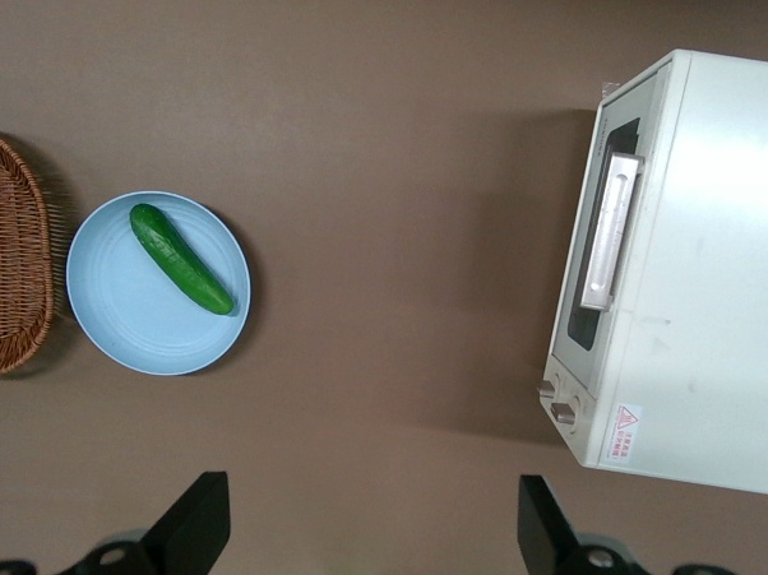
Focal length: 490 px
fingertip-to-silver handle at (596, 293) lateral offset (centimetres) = right 16.6
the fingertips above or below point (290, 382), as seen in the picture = below
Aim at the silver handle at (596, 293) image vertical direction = up
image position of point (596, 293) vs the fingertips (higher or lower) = higher
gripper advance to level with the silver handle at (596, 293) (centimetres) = 27.7
